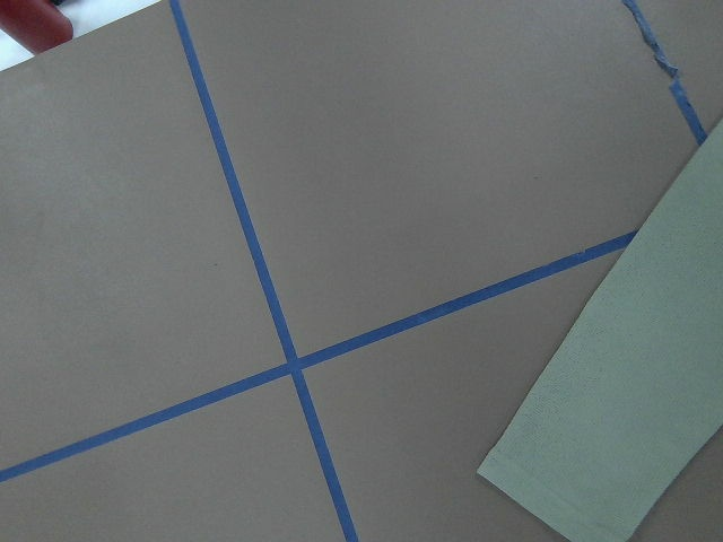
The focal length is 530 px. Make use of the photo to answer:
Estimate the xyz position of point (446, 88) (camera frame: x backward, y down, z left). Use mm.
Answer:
(-486, -172, -78)

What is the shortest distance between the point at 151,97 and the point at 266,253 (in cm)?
20.3

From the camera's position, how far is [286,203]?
48.7cm

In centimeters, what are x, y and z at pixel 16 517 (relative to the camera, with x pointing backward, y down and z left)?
(-47.1, 22.0, 31.2)

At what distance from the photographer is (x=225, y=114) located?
0.510m

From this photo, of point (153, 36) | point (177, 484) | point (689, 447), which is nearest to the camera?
point (689, 447)

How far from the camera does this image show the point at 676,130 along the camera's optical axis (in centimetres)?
45.3

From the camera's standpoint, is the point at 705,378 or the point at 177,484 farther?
the point at 177,484

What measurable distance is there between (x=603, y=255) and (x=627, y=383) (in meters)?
0.106

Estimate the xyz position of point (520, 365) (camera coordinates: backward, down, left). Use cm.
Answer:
(-43.9, 7.6, -13.2)

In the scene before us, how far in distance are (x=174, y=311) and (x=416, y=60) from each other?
1.065 feet

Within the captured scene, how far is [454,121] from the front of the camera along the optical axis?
0.480 metres

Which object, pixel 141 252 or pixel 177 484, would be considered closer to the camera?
pixel 177 484

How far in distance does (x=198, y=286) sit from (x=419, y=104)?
26.5 cm

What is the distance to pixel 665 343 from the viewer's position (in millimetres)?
427

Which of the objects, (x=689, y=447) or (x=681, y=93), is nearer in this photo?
(x=689, y=447)

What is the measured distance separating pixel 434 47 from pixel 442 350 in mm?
282

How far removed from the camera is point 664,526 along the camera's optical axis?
405 mm

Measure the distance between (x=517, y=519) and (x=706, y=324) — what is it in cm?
22.0

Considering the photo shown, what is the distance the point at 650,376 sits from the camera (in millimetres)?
424

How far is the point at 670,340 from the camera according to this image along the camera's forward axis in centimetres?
42.6

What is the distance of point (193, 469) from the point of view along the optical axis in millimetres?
458

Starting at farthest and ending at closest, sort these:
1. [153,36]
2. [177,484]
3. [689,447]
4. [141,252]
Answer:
1. [153,36]
2. [141,252]
3. [177,484]
4. [689,447]
